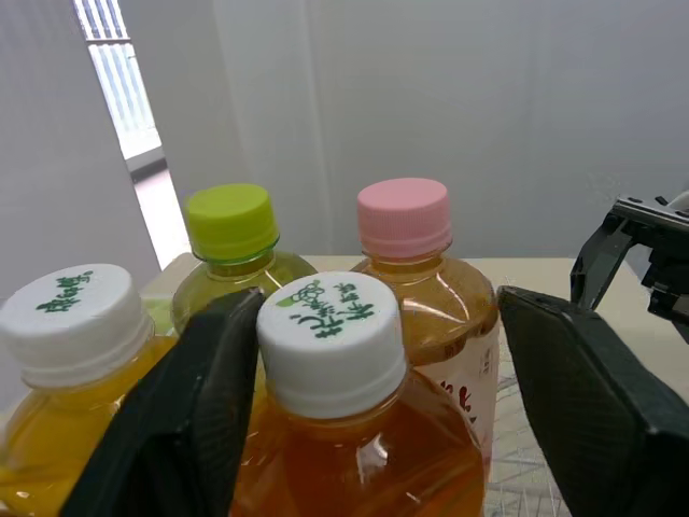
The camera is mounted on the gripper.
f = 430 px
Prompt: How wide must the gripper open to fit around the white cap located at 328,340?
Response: Roughly 2.9 cm

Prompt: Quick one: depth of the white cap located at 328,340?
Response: Roughly 7.8 cm

